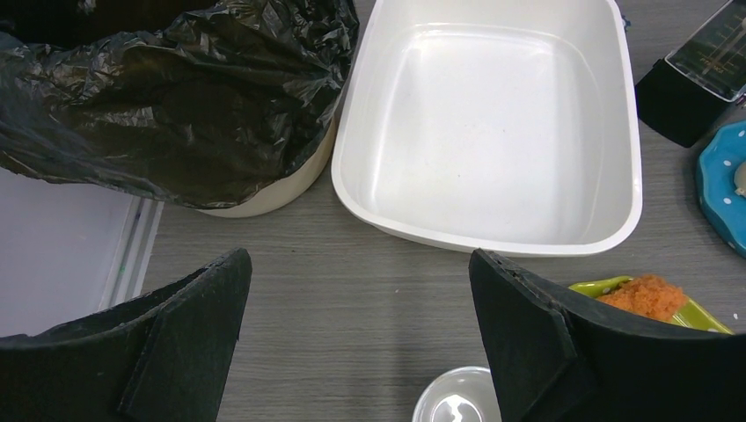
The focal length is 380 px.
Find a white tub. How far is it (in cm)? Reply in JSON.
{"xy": [486, 160], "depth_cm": 43.5}
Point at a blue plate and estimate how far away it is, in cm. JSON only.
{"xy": [723, 154], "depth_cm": 40.8}
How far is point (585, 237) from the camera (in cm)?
35.9
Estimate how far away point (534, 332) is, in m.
0.10
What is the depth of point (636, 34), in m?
0.51
